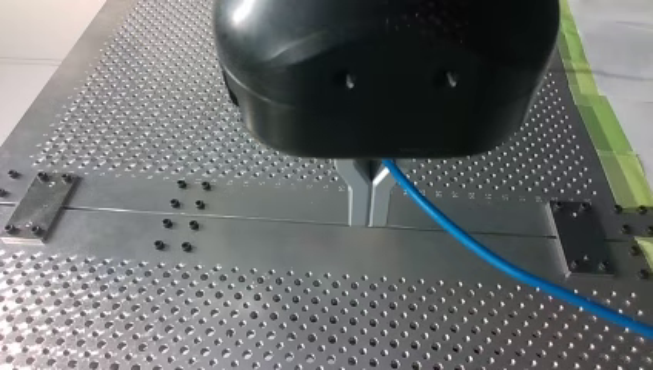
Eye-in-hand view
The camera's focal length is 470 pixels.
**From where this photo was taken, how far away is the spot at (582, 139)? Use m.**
0.64 m

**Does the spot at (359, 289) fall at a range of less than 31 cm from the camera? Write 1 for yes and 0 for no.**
0

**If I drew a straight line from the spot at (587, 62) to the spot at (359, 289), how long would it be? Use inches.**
22 in

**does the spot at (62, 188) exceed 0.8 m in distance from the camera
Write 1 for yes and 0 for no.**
0

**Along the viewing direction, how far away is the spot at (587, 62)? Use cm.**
75 cm

